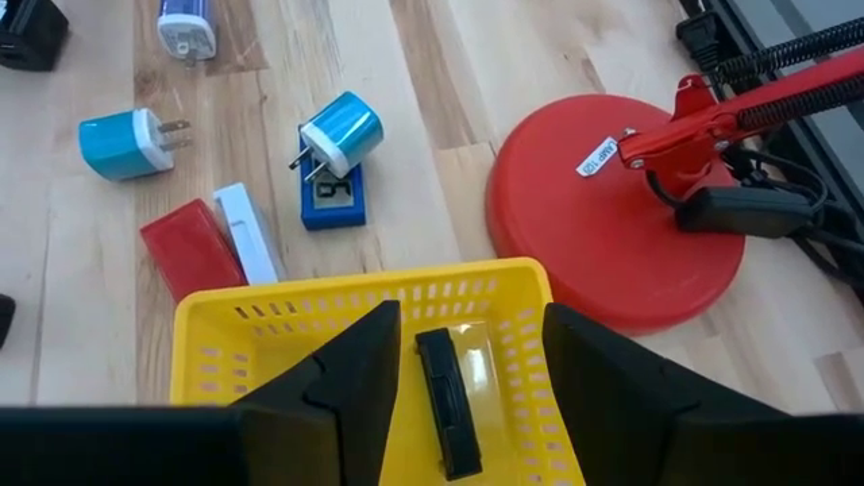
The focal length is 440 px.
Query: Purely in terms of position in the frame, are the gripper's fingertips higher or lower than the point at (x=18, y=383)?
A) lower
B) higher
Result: B)
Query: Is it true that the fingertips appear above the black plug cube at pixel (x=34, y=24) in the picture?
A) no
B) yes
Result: A)
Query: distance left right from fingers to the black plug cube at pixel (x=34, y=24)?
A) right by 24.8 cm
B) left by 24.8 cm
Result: B)
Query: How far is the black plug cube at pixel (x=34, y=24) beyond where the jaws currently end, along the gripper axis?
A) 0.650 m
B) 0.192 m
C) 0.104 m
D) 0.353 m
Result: B)
